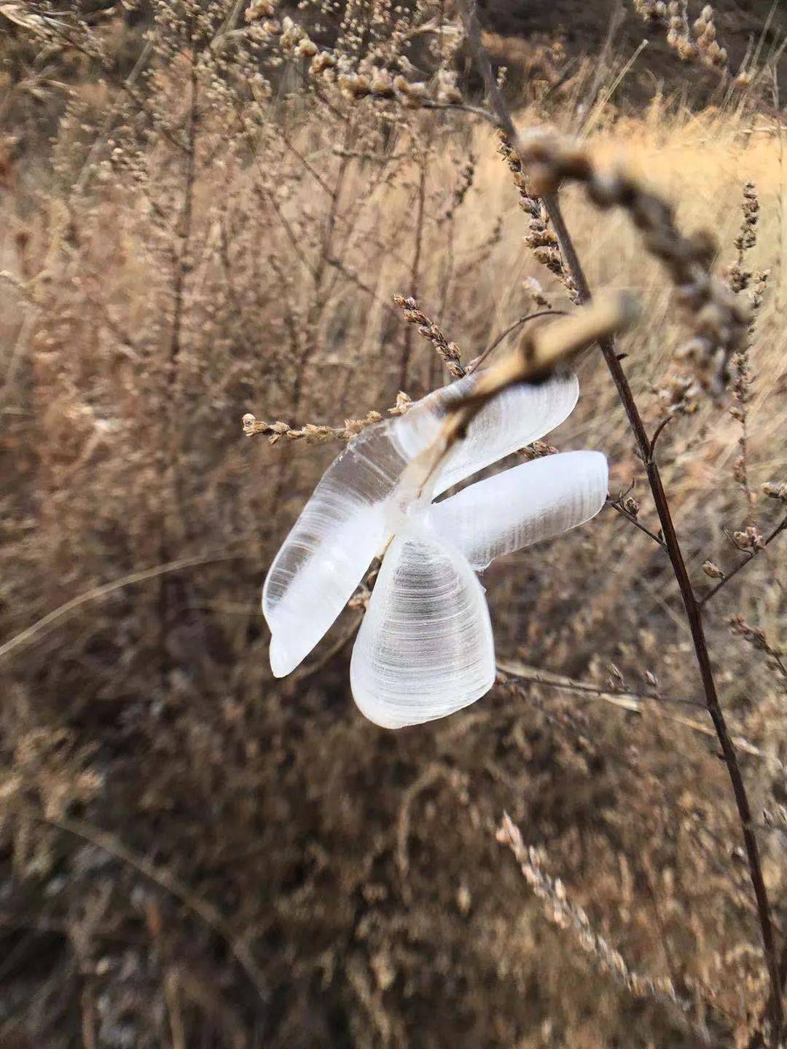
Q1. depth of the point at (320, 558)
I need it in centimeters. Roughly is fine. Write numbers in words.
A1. fourteen centimetres

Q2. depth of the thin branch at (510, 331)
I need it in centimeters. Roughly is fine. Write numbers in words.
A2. sixteen centimetres

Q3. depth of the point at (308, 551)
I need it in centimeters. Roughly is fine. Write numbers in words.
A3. fourteen centimetres

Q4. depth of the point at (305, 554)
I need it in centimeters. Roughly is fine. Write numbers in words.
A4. fifteen centimetres

